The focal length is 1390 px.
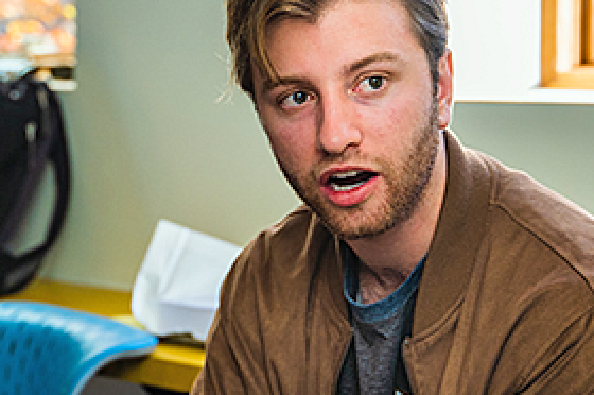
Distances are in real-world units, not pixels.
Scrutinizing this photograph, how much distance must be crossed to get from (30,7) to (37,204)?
582 mm

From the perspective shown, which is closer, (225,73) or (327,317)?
(327,317)

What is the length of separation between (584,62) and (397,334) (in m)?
1.16

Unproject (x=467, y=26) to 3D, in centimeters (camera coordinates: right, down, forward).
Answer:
(31, -31, 254)

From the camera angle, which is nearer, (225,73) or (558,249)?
(558,249)

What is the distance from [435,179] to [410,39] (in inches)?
6.3

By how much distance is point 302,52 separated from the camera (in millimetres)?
1550

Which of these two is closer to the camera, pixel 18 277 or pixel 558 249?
pixel 558 249

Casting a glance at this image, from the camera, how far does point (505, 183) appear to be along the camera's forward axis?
1.56 metres

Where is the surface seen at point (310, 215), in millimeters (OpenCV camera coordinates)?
(17, 22, 1721)

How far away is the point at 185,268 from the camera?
105 inches

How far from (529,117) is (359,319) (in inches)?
36.7

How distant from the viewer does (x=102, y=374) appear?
2532 mm

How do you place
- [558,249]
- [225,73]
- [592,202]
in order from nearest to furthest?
[558,249] → [592,202] → [225,73]

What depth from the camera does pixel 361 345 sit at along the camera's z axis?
159cm

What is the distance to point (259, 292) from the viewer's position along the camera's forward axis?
65.7 inches

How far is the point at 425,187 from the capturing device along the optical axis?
1.57m

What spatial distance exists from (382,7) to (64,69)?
6.50ft

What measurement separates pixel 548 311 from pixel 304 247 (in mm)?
372

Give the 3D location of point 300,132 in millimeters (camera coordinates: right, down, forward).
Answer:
(4, -73, 1572)

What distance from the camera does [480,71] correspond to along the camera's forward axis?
2528mm

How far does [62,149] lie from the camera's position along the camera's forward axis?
3.32m

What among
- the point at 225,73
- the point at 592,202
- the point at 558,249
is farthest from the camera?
the point at 225,73
